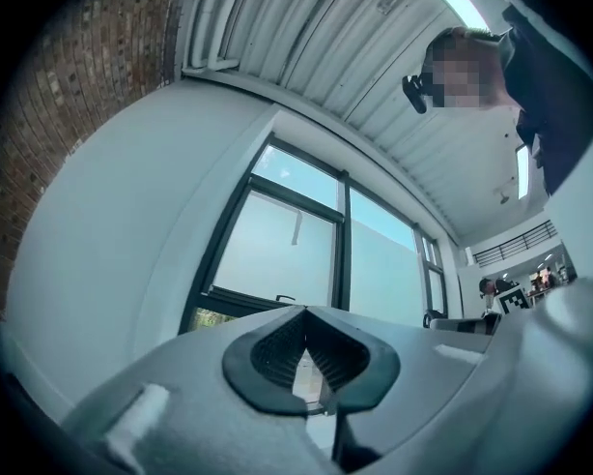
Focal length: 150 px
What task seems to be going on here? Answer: Someone seems to be leaning over a gripper in a workspace, but the exact task isn't clear.
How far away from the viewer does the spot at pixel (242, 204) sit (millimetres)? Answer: 883 millimetres
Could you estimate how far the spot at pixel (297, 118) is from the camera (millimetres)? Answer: 1093 millimetres
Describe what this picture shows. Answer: A fisheye view past a dark-tipped gripper shows a room with large dark-framed windows, a brick wall, a ribbed white ceiling and a person with a blurred face leaning in at the upper right.
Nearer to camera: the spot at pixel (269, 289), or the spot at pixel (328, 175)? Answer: the spot at pixel (269, 289)
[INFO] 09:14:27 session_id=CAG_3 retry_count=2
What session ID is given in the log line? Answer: The session ID is CAG_3.
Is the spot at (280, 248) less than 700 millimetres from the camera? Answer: no
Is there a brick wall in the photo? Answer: Yes, at the upper left.
